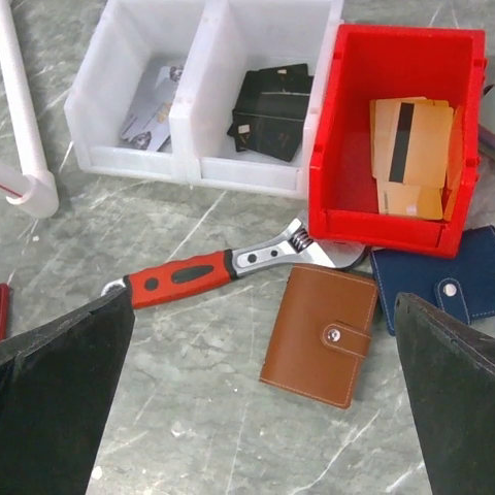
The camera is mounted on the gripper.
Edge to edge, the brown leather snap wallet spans 7.9 centimetres.
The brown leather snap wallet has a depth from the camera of 35.8 centimetres.
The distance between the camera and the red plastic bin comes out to 35.9 centimetres.
